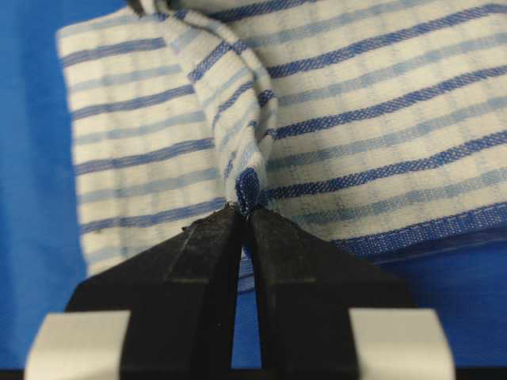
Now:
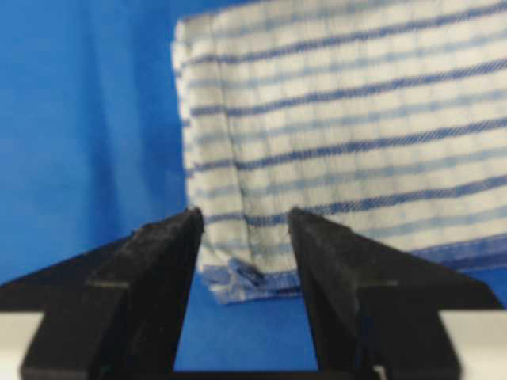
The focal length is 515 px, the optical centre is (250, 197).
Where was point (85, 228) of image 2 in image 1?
out of view
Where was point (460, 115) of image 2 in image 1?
[368, 99]
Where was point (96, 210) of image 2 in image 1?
out of view
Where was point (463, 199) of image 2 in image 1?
[372, 188]
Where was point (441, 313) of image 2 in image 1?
on the gripper
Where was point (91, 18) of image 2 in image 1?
out of view
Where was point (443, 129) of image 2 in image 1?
[351, 115]
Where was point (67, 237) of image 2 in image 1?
out of view
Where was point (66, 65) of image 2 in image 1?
out of view
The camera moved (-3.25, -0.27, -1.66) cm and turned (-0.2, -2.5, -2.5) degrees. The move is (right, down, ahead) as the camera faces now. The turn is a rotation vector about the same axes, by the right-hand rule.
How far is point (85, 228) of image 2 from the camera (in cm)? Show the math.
In image 1: out of view, so can't triangulate
Depth: about 24.8 cm
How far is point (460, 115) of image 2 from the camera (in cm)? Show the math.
In image 1: (368, 99)
Lens distortion: small
With the camera's turn undone = (368, 99) rotated by (0.2, 2.5, 2.5) degrees = (396, 102)
Parallax in x = 396 - 460 = -64 px
Pixels from centre = 396 - 250 = 146 px
Depth = (focal length * move right - pixels from centre * move ahead) / parallax = (515 * (-3.25) - 146 * (-1.66)) / (-64) = (-1673.75 - (-242.36)) / (-64) = -1431.39 / (-64) = 22.4 cm
